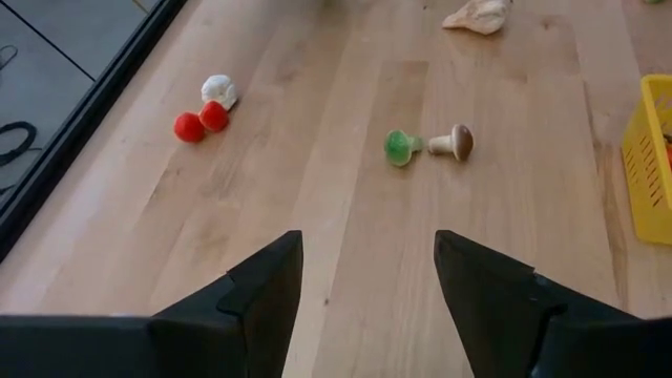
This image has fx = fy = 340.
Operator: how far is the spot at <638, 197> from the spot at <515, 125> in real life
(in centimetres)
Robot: My estimate is 11 centimetres.
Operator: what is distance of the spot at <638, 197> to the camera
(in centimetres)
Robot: 23 centimetres from the camera.
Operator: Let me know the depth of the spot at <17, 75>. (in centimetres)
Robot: 213 centimetres from the camera.
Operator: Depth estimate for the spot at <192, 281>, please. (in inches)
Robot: About 11 inches from the camera.
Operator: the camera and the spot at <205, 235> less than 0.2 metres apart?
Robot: No
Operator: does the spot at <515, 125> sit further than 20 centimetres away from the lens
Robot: Yes
